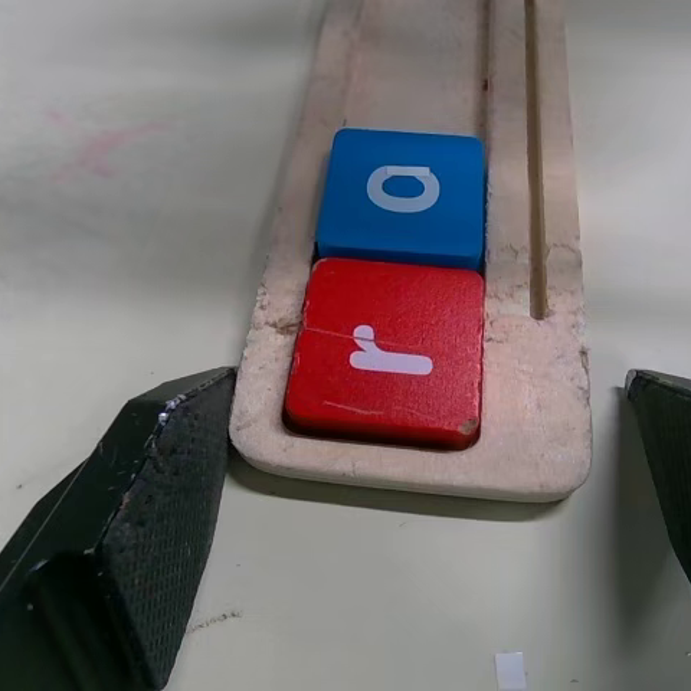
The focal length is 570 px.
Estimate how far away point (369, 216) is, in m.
0.105
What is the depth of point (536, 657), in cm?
8.6
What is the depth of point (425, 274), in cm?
10.2
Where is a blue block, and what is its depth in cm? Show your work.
Position in the image: (405, 193)
Opposite edges: (324, 191), (484, 203)
Size in pixels = √((484 - 324)² + (203 - 191)²) = 160 px
Physical size ≈ 3.0 cm
Depth = focal length · physical size / size in pixels = 570 · 3.0 / 160 = 10.7 cm
